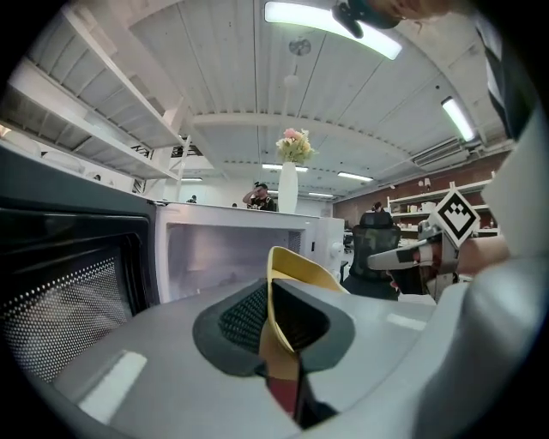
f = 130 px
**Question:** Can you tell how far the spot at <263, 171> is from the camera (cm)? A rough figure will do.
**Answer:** 415 centimeters.

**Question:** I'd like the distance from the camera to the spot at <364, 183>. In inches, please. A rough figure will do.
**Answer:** 151 inches.

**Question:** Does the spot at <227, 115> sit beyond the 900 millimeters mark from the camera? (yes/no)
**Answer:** Yes.

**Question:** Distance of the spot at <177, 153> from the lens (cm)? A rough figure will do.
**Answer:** 373 centimeters.

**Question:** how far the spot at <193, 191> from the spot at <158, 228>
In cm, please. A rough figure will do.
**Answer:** 482 centimeters.

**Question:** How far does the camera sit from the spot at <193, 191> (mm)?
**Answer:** 4119 millimeters.

